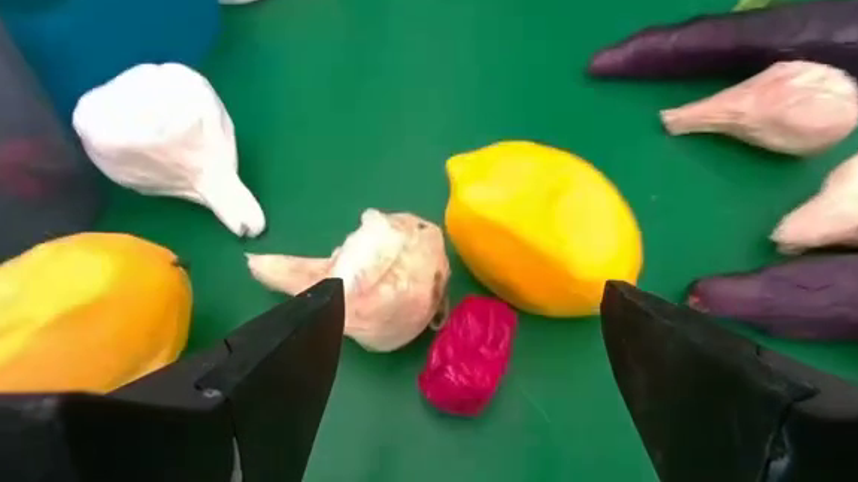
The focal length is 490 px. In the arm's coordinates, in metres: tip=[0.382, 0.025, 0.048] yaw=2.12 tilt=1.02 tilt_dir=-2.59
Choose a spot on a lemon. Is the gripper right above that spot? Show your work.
Lemon: pixel (543, 227)
Going straight down, the gripper lands at: (469, 369)
Gap right in the picture ≈ 0.023 m
Gap up in the picture ≈ 0.033 m
Picture right, in the arm's axes = (cos(yaw), sin(yaw)) = (cos(2.12), sin(2.12)) = (-0.522, 0.853)
Picture up, in the arm's axes = (-sin(yaw), cos(yaw)) = (-0.853, -0.522)
Move = gap right × picture right + gap up × picture up = 0.023 × (-0.522, 0.853) + 0.033 × (-0.853, -0.522) = (-0.040, 0.002) m
Target = tip + move = (0.382, 0.025) + (-0.040, 0.002) = (0.342, 0.027) m
Length of the move = √((-0.040)² + 0.002²) = 0.040 m
Lined up (within 0.02 m)? 0.040 ≥ 0.02, so no
